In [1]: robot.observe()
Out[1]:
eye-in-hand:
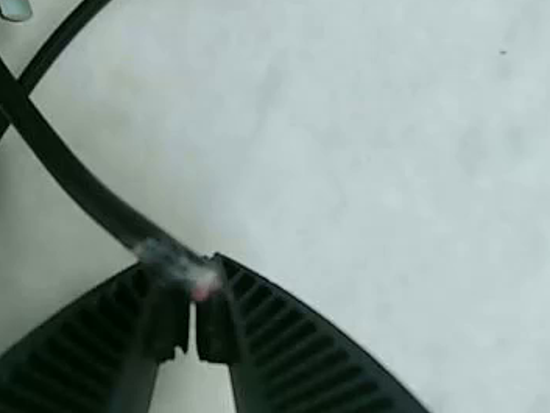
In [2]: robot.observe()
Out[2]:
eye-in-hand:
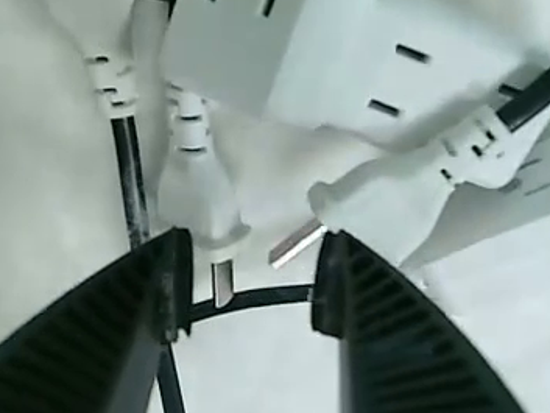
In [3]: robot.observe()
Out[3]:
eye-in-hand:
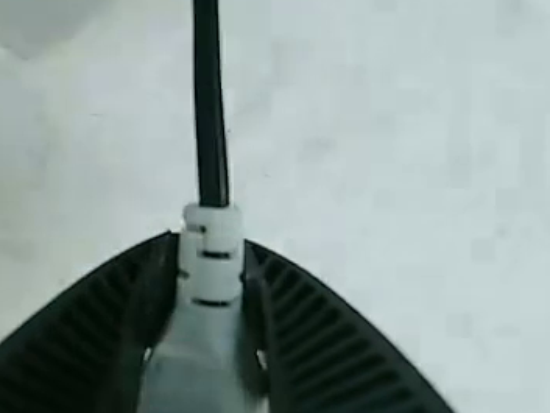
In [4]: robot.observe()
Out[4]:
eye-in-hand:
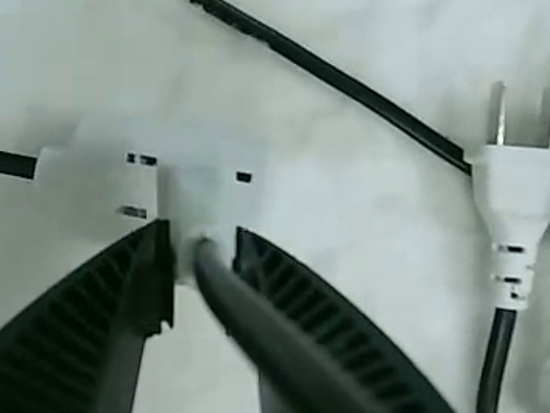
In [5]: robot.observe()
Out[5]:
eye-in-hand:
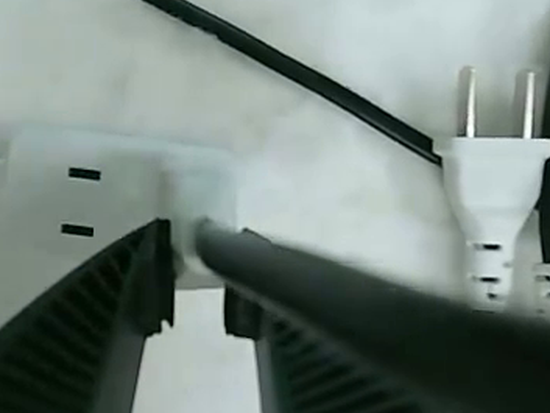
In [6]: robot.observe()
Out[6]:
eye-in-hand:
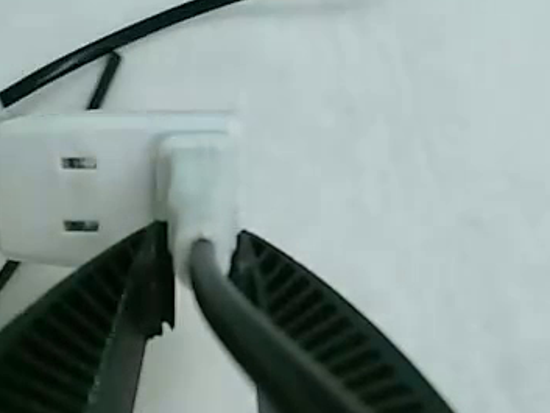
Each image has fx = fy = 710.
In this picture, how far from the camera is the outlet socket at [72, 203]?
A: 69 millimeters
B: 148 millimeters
B
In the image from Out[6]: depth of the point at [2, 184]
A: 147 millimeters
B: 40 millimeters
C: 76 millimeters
A
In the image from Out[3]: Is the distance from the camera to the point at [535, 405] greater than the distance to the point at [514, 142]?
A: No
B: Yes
B
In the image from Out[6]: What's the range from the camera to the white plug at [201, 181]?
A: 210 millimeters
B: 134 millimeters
B
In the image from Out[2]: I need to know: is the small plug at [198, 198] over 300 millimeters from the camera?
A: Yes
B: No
B
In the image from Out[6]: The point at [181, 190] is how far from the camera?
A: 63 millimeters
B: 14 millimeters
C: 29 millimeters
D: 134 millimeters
D
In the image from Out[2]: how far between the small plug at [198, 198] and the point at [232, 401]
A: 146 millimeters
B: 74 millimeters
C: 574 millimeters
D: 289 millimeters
B
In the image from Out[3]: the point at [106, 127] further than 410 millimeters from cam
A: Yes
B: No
B
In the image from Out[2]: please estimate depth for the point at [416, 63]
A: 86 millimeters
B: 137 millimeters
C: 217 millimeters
B
